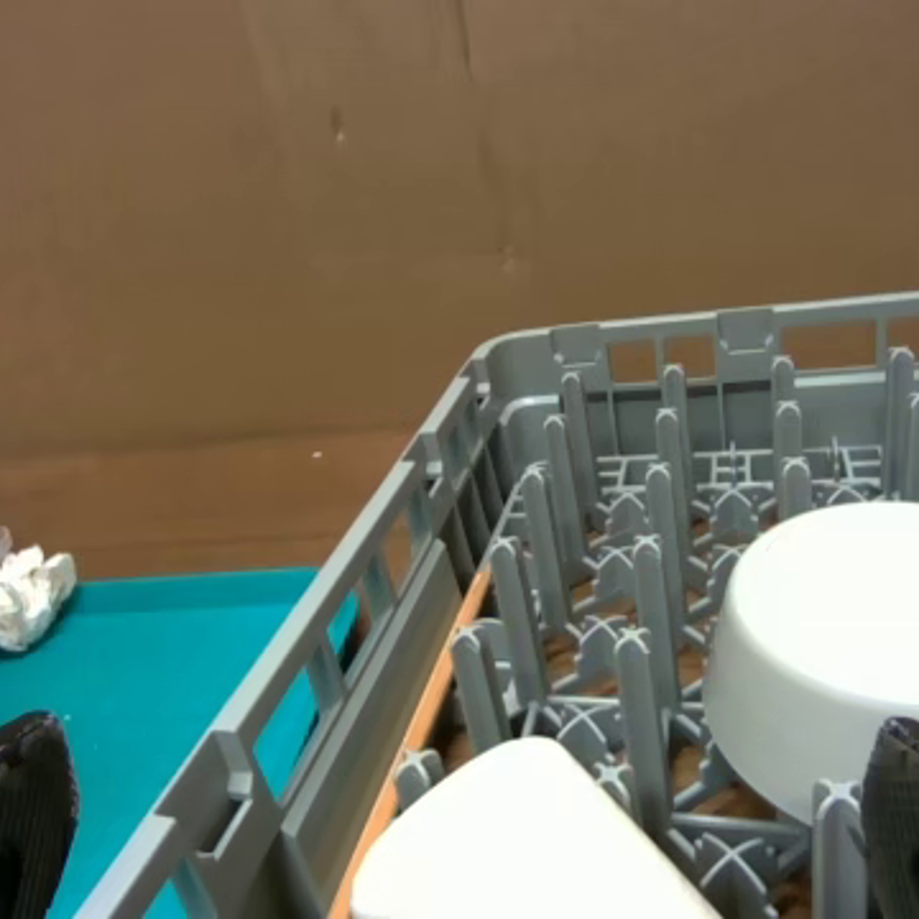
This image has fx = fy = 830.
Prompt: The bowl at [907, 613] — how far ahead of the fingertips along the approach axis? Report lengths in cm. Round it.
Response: Looks like 12 centimeters.

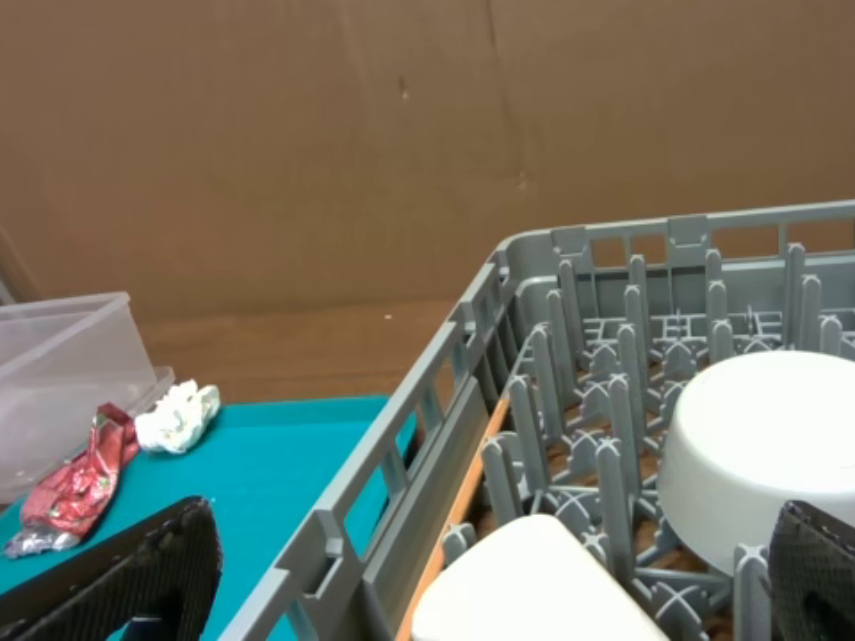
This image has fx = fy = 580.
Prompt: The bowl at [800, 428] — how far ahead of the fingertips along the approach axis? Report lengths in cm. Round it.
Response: Looks like 12 centimeters.

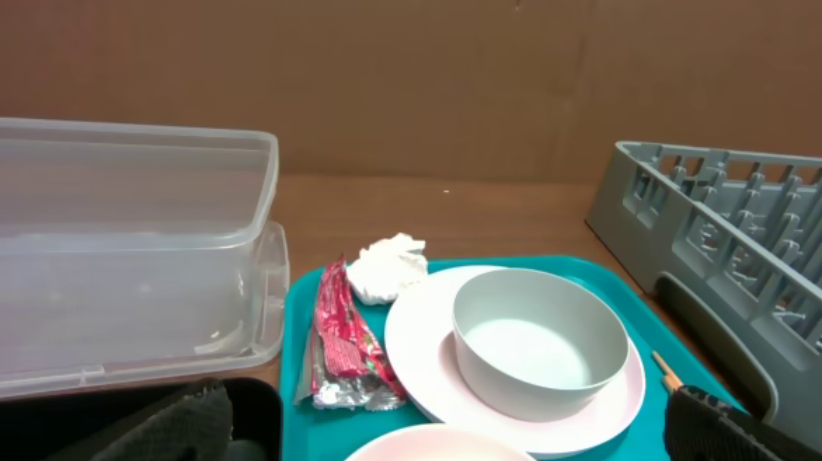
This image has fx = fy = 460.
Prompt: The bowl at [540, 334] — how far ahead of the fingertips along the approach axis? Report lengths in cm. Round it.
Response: Looks like 22 centimeters.

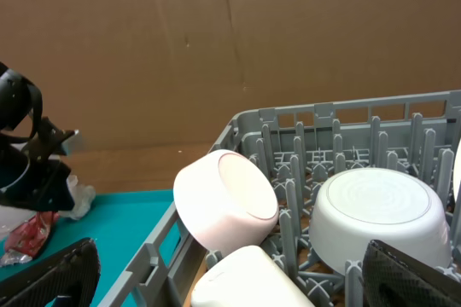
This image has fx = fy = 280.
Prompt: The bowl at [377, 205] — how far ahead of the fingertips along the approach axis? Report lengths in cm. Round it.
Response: Looks like 12 centimeters.

